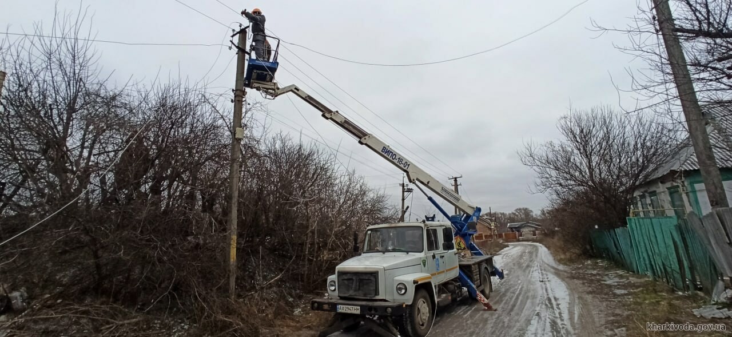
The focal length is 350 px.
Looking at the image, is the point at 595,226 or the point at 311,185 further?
the point at 595,226

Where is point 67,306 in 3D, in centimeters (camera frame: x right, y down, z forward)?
(-459, 212, 541)

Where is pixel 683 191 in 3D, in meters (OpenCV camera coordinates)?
(14.22, 1.03, 15.74)

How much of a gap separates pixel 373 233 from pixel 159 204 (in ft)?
14.6

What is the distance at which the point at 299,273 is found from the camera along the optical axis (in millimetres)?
9773

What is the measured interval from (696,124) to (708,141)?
32cm

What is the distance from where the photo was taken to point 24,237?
5285 millimetres

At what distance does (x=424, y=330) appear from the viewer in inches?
254

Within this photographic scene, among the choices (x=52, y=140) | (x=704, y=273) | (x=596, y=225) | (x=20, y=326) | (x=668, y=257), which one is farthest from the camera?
(x=596, y=225)

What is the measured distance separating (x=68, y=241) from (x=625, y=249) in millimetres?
16857

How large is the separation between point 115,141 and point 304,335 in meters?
5.26

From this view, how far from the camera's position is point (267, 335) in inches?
251

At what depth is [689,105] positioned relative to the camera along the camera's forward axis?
5.33 metres

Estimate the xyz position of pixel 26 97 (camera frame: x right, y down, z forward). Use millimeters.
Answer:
(-5841, -1220, 6043)

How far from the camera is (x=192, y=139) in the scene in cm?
776

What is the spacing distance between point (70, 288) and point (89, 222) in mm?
1171

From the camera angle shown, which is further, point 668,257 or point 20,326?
point 668,257

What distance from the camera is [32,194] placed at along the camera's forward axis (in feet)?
18.7

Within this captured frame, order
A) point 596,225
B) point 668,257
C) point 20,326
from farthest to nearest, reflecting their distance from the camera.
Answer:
point 596,225, point 668,257, point 20,326

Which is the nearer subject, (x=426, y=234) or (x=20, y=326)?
(x=20, y=326)

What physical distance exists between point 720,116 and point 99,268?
406 inches

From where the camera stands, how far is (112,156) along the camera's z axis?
6.72 m

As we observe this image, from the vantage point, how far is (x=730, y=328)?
5367mm
